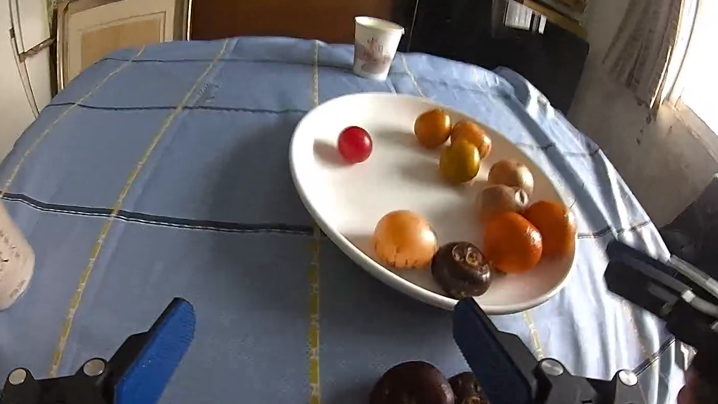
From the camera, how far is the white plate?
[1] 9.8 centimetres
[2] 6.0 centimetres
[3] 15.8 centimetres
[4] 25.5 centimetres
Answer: 4
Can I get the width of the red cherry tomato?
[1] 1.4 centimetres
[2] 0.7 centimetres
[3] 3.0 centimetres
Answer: 3
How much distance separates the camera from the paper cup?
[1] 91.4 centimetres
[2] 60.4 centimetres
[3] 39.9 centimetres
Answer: 3
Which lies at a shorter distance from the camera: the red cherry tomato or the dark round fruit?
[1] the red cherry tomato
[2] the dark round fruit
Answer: 2
